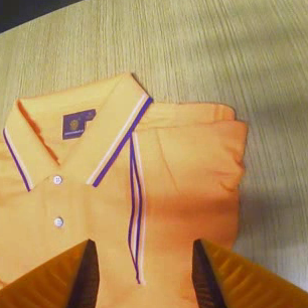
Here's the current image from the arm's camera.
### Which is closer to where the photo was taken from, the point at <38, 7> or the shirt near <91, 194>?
the shirt near <91, 194>

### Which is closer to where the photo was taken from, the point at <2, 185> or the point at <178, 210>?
the point at <178, 210>

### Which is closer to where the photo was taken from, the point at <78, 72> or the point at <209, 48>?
the point at <209, 48>

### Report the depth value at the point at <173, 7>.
13.0 inches

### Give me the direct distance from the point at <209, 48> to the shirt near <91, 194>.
7.7 inches

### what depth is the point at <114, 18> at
14.0 inches

